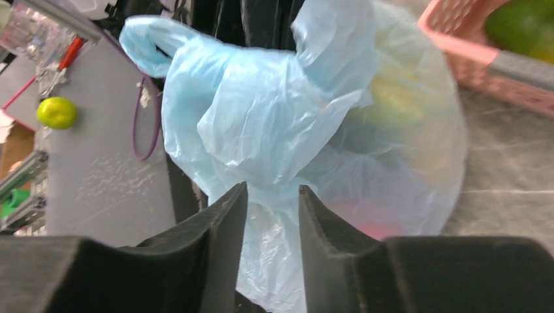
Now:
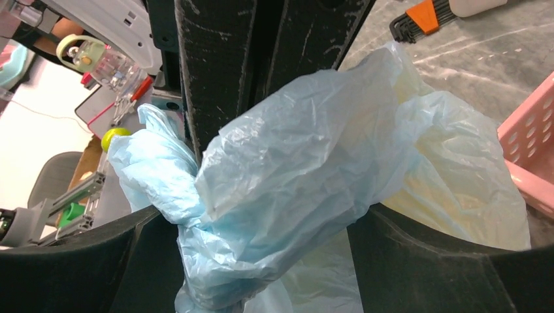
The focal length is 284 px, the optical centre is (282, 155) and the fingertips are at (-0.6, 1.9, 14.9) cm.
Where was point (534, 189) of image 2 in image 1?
[463, 49]
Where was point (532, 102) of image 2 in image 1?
out of view
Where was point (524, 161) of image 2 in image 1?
[453, 31]
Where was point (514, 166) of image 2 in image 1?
[446, 35]
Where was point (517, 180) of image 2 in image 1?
[451, 45]
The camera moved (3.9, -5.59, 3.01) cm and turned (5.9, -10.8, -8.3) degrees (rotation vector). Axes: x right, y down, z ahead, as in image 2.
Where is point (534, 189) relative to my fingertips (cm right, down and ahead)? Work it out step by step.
Match in image 1: (463, 49)
Lens distortion: small
Corrected for the turn = (463, 49) rotated by (-5.9, 10.8, 8.3) degrees = (556, 102)
Parallax in y = 102 - 189 = -87 px
Pixels from centre = 102 - 155 = -53 px
Depth = (focal length * move down - pixels from centre * move ahead) / parallax = (284 * (-5.59) - (-53) * 3.01) / (-87) = (-1587.56 - (-159.53)) / (-87) = -1428.03 / (-87) = 16.4 cm
Right of the camera: about 14.7 cm
Down from the camera: about 2.0 cm
From the fingertips = (right, down, depth) - fingertips = (14.7, 2.0, 16.4) - (-0.6, 1.9, 14.9) = (15.3, 0.1, 1.5) cm
Is that point where the fingertips would close? no
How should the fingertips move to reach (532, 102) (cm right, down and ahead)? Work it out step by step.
Match in image 1: out of view, so can't triangulate
Depth by eye: about 17.1 cm
Right of the camera: about 15.3 cm
Down from the camera: about -3.2 cm
From the fingertips = (right, down, depth) - fingertips = (15.3, -3.2, 17.1) - (-0.6, 1.9, 14.9) = (15.9, -5.1, 2.2) cm
Is that point where the fingertips would close? no
